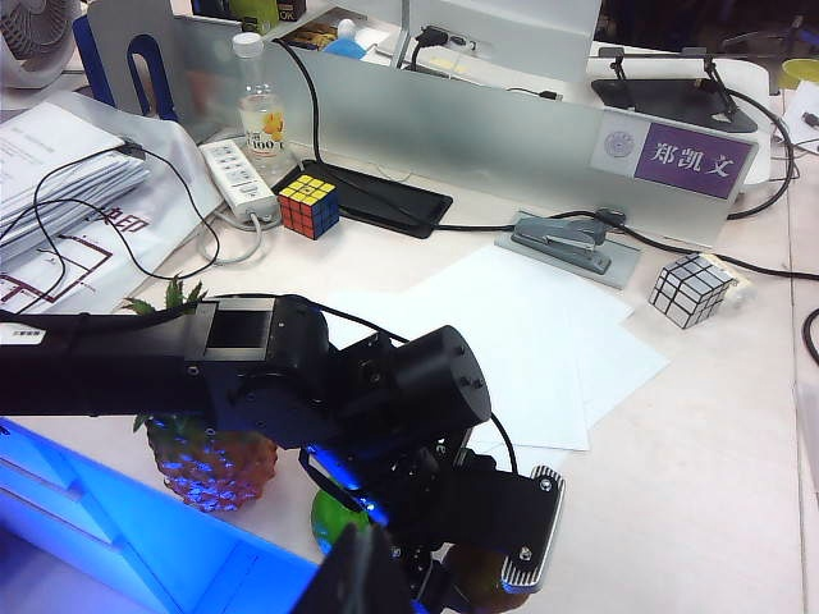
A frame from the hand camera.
What lateral and vertical jog brings the TCP onto the line toward the brown kiwi at pixel (476,586) in millimeters? Digits only. Use signs: + is right and down.
Answer:
47, 304
Need the left-right offset of the pineapple at pixel (204,461) wrt the fingertips. [millimeters] Digits only. Use signs: + is right.
Answer:
-166
Ignoring left-right and up-down, how far ahead of the fingers along the gripper's axis is the pineapple at pixel (204,461) in millimeters? Digits only.
Answer:
267
Which way is the apple at pixel (334,517), left or right of the gripper jaws?
Answer:
left
Is the apple at pixel (334,517) still farther away than 400 mm along the line the tool tip is pointing? (yes/no)
Answer:
no
